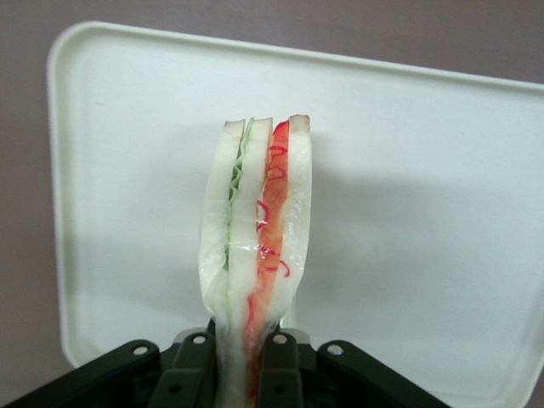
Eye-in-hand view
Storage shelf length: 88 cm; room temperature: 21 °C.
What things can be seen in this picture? A wrapped sandwich, a pale tray, a brownish-grey surface and a black gripper are in view.
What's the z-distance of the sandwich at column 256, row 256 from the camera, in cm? around 13.7 centimeters
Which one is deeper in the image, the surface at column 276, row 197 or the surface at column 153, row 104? the surface at column 153, row 104
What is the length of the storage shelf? The storage shelf is 88 cm long.
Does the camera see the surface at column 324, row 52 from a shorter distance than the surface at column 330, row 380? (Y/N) N
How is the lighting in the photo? Rather dim, with soft shadows.
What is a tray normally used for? It is used for carrying or holding food and other items.
